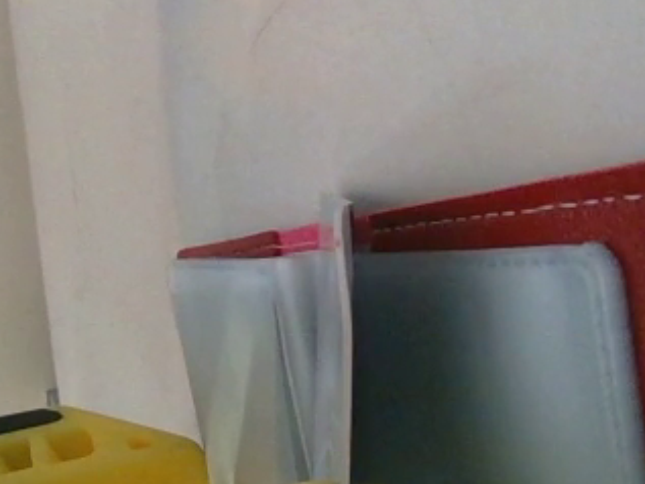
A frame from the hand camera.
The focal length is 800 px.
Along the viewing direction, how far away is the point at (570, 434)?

It's about 7.7 cm away.

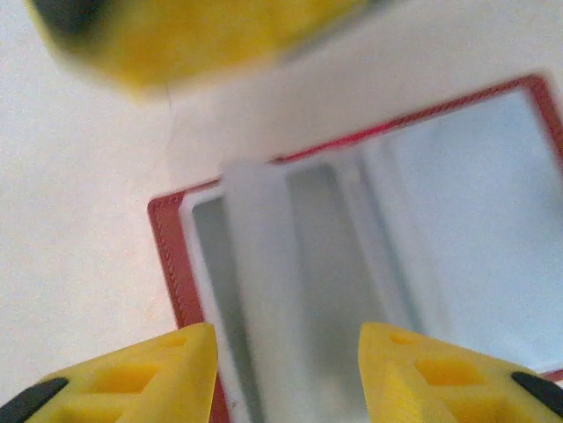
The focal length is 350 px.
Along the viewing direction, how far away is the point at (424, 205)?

It's about 13.1 cm away.

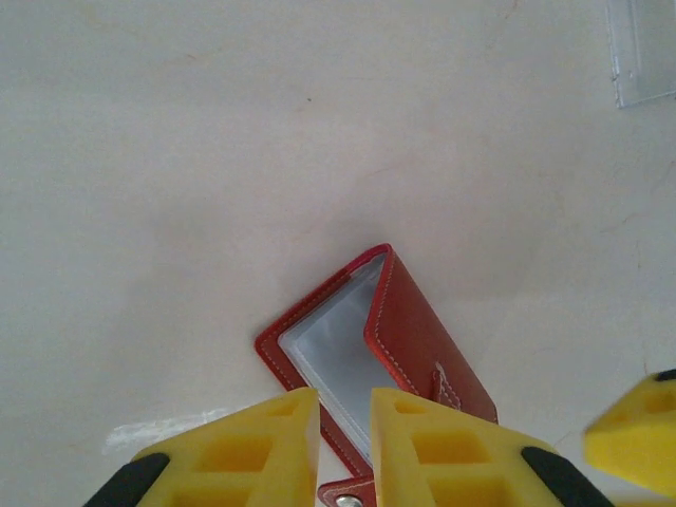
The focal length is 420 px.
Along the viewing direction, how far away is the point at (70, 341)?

It's about 16.8 cm away.

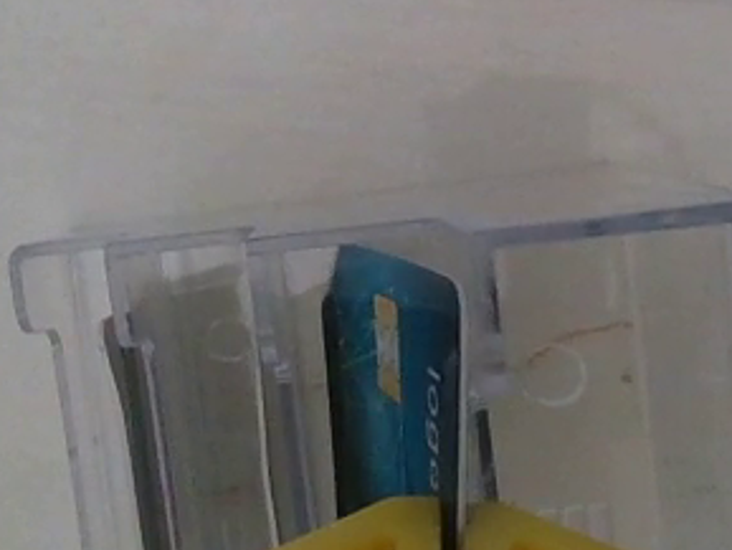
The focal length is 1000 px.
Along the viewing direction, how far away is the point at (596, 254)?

It's about 17.2 cm away.

